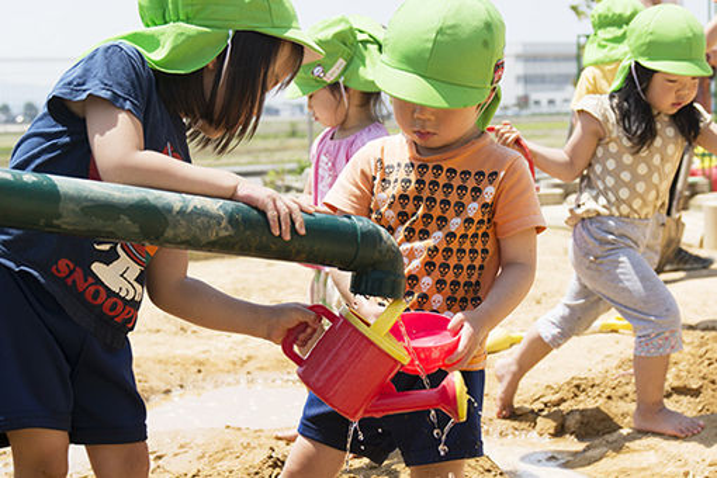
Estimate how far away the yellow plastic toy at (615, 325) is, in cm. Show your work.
Edge pixels: (594, 326), (632, 326)
Physical size ≈ 19.8 cm
Apparent size = 632 - 594 = 38 px
Focal length ≈ 940 px
Distance from the camera = focal length · physical size / apparent size = 940 · 19.8 / 38 = 489.8 cm
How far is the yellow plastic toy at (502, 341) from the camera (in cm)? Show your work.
Edge pixels: (485, 344), (523, 333)
Physical size ≈ 19.5 cm
Apparent size = √((523 - 485)² + (344 - 333)²) = 40 px
Distance from the camera = focal length · physical size / apparent size = 940 · 19.5 / 40 = 458.2 cm
